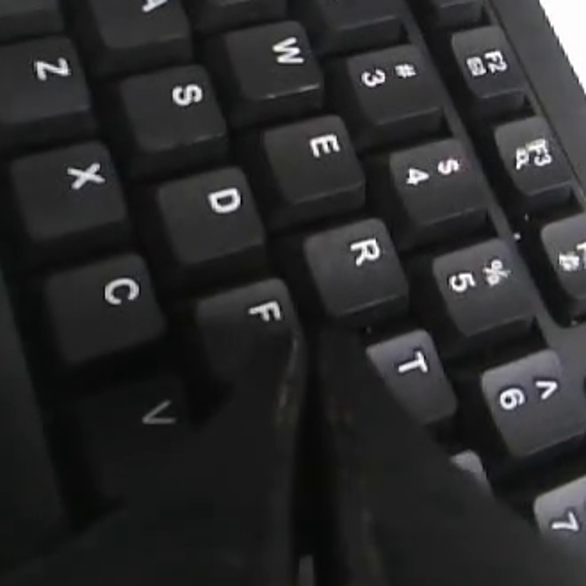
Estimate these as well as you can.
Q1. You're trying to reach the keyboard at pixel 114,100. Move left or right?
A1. left

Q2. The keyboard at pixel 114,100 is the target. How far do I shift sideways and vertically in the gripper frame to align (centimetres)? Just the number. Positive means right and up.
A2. [-3.0, 3.9]

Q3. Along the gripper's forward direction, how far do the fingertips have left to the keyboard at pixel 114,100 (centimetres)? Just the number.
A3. 3.6

